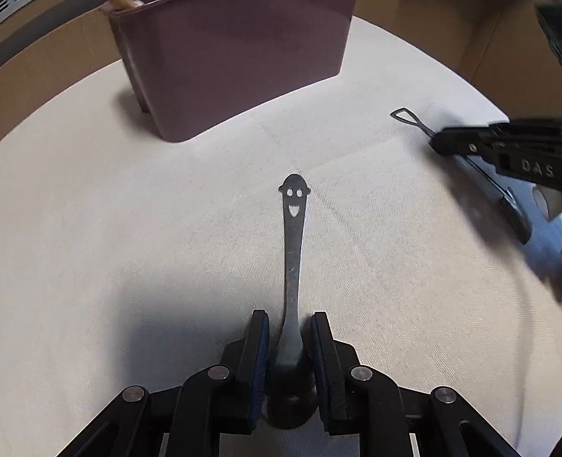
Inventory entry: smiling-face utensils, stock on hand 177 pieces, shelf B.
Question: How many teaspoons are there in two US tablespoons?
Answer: Six teaspoons

Question: Which is at a greater distance from the camera, the point at [413, 219] or the point at [211, 129]? Use a full sentence.
Answer: In terms of distance to the camera, between the point at [413, 219] and the point at [211, 129] the larger belongs to the point at [211, 129].

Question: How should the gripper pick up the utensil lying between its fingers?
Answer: Close gently around its narrow handle

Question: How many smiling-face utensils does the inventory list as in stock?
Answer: The inventory lists 177 pieces in stock.

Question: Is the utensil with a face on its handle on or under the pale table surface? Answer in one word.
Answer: On

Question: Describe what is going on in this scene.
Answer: A black gripper reaches over a pale tabletop towards a dark spoon-like utensil with a smiling face cut into its handle. A dark purple container stands at the top, and another black gripper is at the right near a second utensil with a looped end.

Question: What is the depth value of the smiley spoon at [293, 248], in mm? Use a full sentence.
Answer: In this image, the depth of the smiley spoon at [293, 248] is roughly 167 mm.

